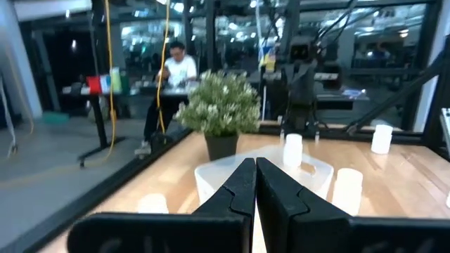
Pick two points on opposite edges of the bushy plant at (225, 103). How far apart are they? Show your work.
True size ≈ 16.0 cm
Opposite edges: (189, 101), (259, 105)
Size in the image = √((259 - 189)² + (105 - 101)²) = 70 px
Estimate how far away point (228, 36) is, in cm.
260.9
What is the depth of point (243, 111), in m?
0.497
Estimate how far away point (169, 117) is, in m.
2.117
